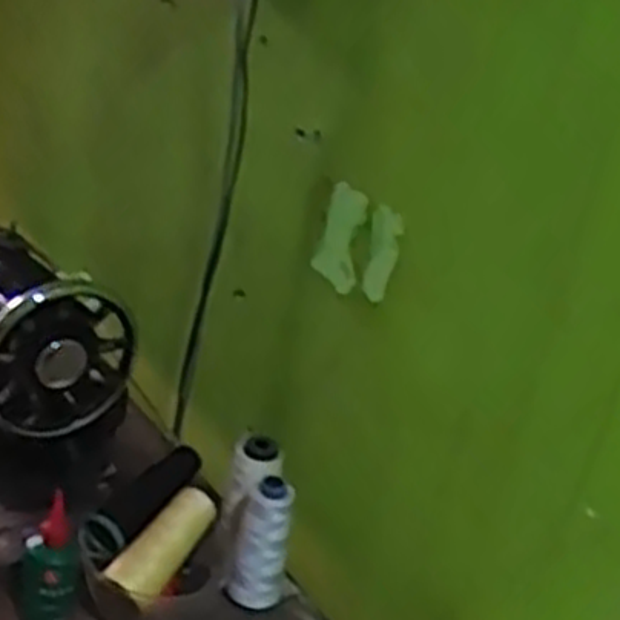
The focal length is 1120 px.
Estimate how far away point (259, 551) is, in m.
0.869
